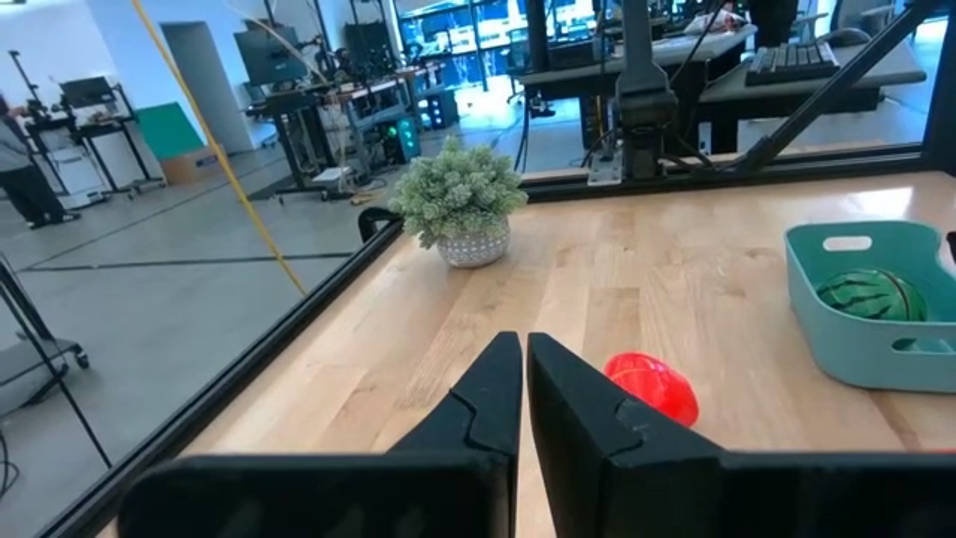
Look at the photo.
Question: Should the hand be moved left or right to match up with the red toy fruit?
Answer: Right

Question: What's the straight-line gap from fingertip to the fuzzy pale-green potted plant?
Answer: 16.6 inches

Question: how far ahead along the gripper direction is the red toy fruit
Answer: 6.6 inches

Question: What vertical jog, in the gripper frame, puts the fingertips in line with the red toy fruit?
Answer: Down 4.2 inches

